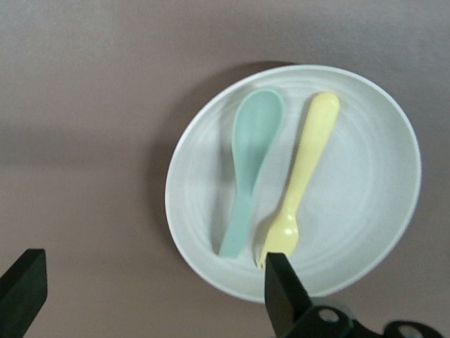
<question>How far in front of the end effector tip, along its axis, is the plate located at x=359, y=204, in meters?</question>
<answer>Around 0.153 meters forward.</answer>
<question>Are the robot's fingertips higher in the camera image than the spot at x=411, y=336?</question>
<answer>Yes.</answer>
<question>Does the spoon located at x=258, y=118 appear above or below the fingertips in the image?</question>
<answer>In the image, the spoon located at x=258, y=118 is above the fingertips.</answer>
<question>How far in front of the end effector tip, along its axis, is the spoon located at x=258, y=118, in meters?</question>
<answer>Around 0.119 meters forward.</answer>
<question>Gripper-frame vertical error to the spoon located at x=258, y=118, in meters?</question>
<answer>Shift 0.062 meters up.</answer>
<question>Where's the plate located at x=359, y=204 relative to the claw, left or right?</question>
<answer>From what I can see, right.</answer>
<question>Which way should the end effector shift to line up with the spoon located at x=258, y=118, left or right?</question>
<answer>It's right for the spoon located at x=258, y=118.</answer>
